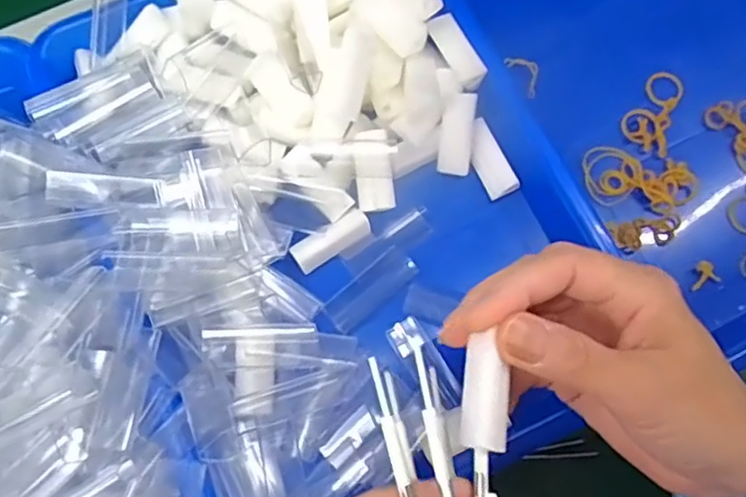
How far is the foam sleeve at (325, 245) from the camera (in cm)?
35.9
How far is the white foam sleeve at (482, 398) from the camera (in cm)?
24.4
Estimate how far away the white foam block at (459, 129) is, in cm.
36.9
